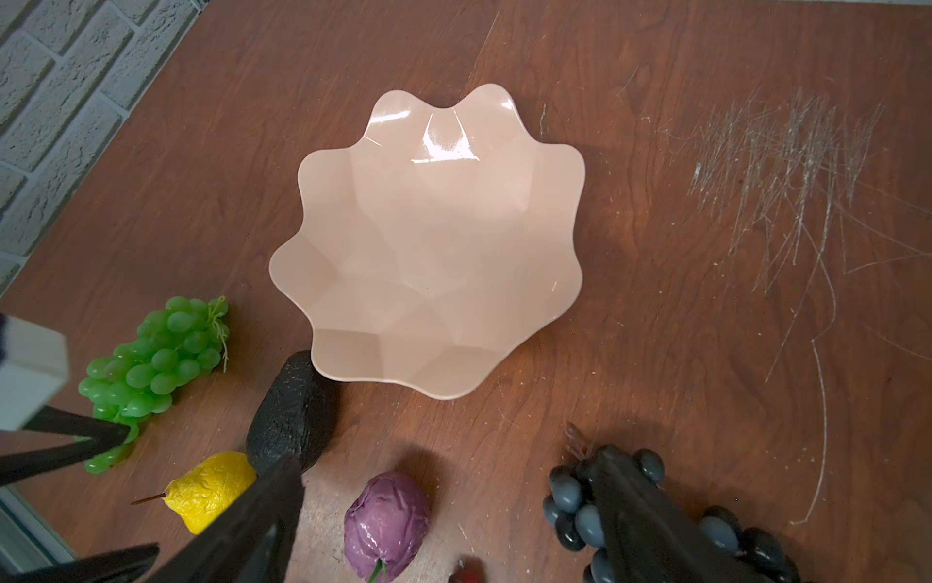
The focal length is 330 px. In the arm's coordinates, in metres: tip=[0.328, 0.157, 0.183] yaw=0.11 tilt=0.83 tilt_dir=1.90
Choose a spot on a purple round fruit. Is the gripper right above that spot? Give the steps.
Purple round fruit: at (386, 522)
Spot straight below the gripper: (494, 430)
Gap right in the image ≈ -0.067 m
Gap up in the image ≈ -0.049 m
Image right, in the arm's axes = (cos(yaw), sin(yaw)) = (cos(0.11), sin(0.11)) = (0.994, 0.110)
Image up, in the arm's axes = (-sin(yaw), cos(yaw)) = (-0.110, 0.994)
Move = gap right × image right + gap up × image up = -0.067 × (0.994, 0.110) + (-0.049) × (-0.110, 0.994) = (-0.061, -0.056) m
Goal = tip + move = (0.328, 0.157) + (-0.061, -0.056) = (0.267, 0.101) m
Distance to move = √((-0.061)² + (-0.056)²) = 0.083 m
Lined up (within 0.02 m)? 0.083 ≥ 0.02, so no
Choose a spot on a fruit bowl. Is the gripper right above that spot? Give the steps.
Fruit bowl: at (438, 242)
Spot straight below the gripper: (494, 430)
Gap right in the image ≈ -0.044 m
Gap up in the image ≈ 0.156 m
Image right, in the arm's axes = (cos(yaw), sin(yaw)) = (cos(0.11), sin(0.11)) = (0.994, 0.110)
Image up, in the arm's axes = (-sin(yaw), cos(yaw)) = (-0.110, 0.994)
Move = gap right × image right + gap up × image up = -0.044 × (0.994, 0.110) + 0.156 × (-0.110, 0.994) = (-0.061, 0.150) m
Goal = tip + move = (0.328, 0.157) + (-0.061, 0.150) = (0.267, 0.307) m
Distance to move = √((-0.061)² + 0.150²) = 0.162 m
Lined up (within 0.02 m)? 0.162 ≥ 0.02, so no
